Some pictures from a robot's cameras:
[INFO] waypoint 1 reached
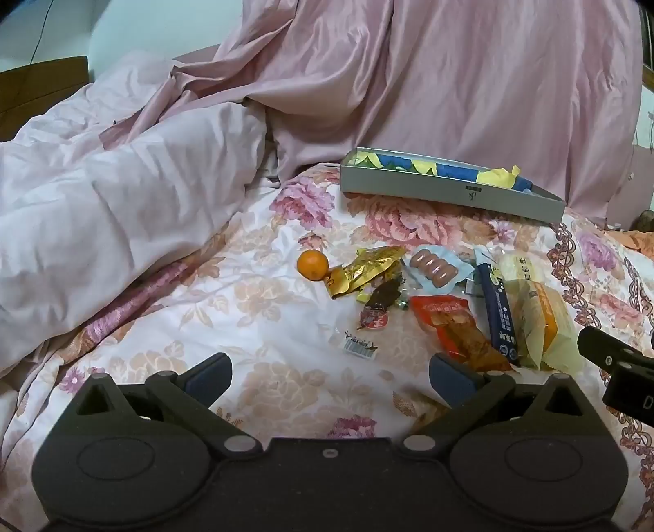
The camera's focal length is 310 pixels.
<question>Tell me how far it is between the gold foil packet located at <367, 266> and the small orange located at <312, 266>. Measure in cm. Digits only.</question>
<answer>6.3</answer>
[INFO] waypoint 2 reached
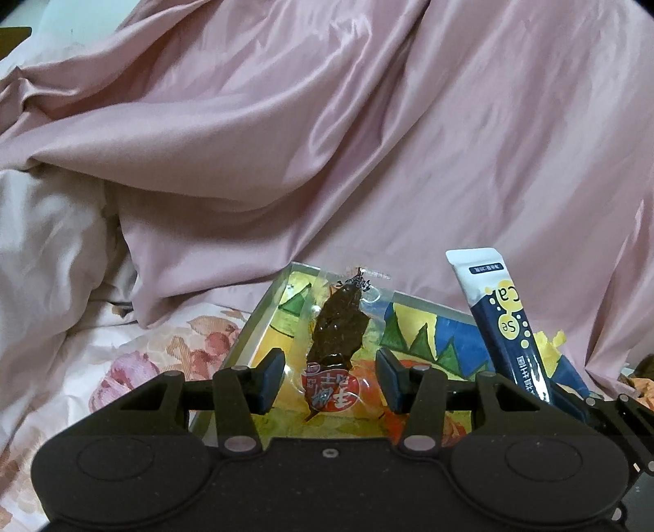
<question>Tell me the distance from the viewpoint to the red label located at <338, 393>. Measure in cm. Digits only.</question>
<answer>14.1</answer>
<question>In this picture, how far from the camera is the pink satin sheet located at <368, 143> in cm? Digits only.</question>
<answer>28.4</answer>
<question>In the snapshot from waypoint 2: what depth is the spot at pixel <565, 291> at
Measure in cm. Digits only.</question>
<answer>41.3</answer>
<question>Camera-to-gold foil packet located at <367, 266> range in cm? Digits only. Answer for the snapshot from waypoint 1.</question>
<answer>35.0</answer>
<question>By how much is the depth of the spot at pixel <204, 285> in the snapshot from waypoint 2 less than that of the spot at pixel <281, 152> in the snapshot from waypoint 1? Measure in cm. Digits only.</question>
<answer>25.3</answer>
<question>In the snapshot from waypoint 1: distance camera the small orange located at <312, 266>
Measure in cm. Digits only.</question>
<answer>34.3</answer>
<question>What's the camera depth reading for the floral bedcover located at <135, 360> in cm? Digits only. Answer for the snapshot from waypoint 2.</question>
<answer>19.0</answer>
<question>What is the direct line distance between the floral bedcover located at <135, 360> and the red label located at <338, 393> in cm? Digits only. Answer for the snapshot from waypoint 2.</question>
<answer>15.8</answer>
